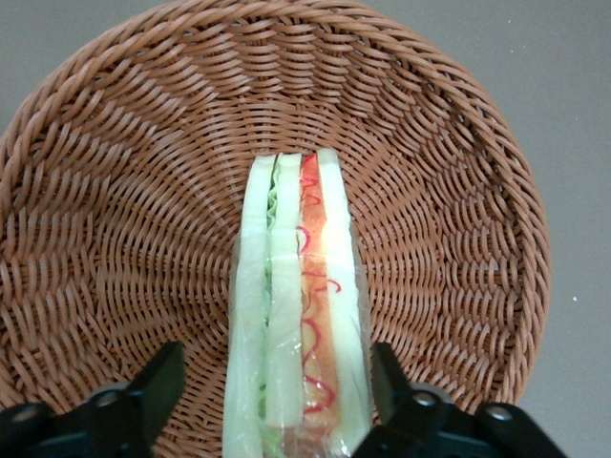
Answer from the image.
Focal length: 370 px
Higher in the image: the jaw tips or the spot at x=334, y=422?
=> The jaw tips are higher in the image.
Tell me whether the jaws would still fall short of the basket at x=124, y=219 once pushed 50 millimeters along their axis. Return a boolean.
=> true
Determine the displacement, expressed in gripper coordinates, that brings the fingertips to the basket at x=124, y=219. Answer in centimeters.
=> Go 10 centimeters to the left, 5 centimeters up and 7 centimeters forward.
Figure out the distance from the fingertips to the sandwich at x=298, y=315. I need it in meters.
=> Looks like 0.03 meters.
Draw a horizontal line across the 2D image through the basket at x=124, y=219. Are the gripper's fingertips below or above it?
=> In the 2D image, the gripper's fingertips are below the basket at x=124, y=219.
